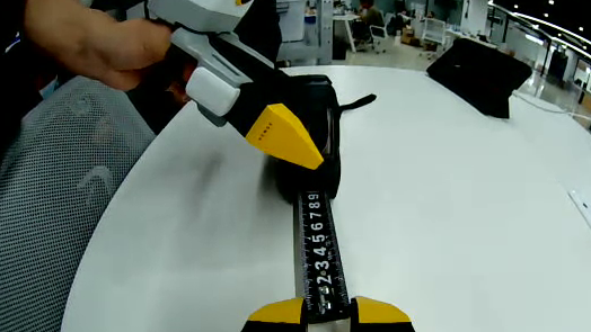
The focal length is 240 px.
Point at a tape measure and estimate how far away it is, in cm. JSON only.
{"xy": [325, 296], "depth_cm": 11.1}
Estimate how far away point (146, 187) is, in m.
0.204
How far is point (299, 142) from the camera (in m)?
0.151
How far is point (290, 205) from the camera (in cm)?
19.4
